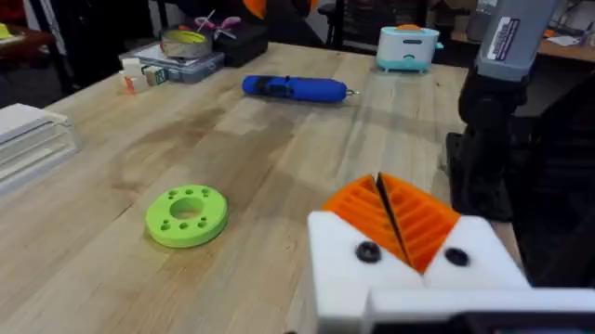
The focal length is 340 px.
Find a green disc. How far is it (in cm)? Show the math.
Pixel: (187, 213)
Opposite edges: (146, 216), (226, 216)
Size in the image = 226 - 146 = 80 px
Real size ≈ 8.7 cm
Distance = focal length · real size / size in the image = 340 · 8.7 / 80 = 37.0 cm
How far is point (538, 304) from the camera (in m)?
0.084
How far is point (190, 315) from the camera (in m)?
0.300
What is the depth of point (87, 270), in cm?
33.5
